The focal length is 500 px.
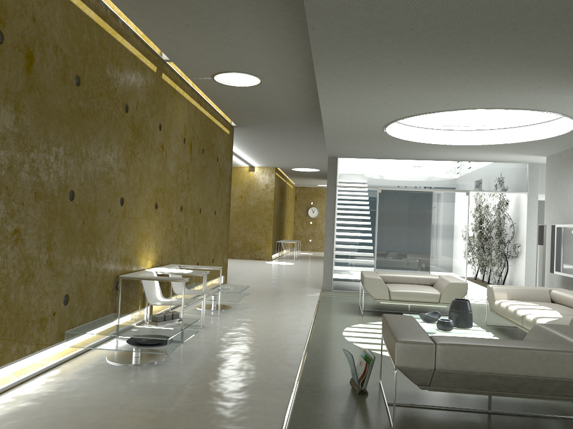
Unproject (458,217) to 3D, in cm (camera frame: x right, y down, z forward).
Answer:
(338, 6, 974)

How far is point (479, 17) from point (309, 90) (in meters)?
4.28

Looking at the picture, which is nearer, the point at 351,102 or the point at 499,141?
the point at 351,102

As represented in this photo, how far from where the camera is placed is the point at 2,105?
3.37m

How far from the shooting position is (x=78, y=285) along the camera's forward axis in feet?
14.6

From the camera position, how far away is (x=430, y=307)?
8.32m

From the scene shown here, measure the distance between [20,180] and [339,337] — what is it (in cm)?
374

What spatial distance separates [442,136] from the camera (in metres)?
8.01

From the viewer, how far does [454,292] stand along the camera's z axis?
7086mm

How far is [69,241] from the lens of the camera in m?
4.29

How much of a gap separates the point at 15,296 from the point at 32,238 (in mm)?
444

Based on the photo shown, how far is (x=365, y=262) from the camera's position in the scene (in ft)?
32.7

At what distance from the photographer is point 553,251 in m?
7.88

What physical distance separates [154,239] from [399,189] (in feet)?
17.6

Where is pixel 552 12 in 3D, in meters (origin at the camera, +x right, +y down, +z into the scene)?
(1.68, -1.29, 3.15)

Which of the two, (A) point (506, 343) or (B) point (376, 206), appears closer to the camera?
(A) point (506, 343)

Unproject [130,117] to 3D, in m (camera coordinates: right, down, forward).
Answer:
(-1.70, -1.06, 5.41)

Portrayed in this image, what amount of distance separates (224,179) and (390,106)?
4.86 metres

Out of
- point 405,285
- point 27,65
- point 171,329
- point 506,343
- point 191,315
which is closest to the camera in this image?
point 506,343

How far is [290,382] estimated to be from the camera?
13.2ft

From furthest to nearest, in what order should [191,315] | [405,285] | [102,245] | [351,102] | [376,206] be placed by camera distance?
[376,206] → [405,285] → [191,315] → [351,102] → [102,245]

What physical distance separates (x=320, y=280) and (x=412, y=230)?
2915mm

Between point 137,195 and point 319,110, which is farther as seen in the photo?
point 319,110
